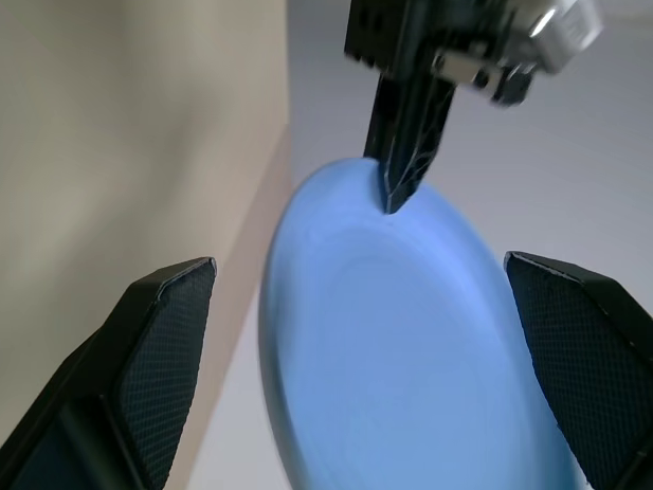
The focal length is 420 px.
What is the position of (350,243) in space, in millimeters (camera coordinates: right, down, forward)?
(11, 0, 185)

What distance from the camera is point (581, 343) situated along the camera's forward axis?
7.6 centimetres

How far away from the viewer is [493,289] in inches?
9.59

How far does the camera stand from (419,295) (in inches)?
8.32

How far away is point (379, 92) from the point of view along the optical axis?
198mm

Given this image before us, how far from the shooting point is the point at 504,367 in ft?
0.735

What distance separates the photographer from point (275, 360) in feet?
0.377

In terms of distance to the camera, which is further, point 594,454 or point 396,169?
point 396,169

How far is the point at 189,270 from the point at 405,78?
0.436ft

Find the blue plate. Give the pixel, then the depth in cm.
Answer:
[410,360], 18.3 cm

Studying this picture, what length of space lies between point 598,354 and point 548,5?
0.125 metres

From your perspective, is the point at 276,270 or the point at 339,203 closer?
the point at 276,270

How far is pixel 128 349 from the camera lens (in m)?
0.062

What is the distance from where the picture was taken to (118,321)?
0.221ft

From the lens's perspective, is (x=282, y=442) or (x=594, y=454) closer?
(x=594, y=454)

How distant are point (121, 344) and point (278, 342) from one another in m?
0.061

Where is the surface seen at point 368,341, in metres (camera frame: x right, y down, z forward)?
(0.017, 0.039, 0.170)

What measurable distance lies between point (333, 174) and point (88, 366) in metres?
0.132
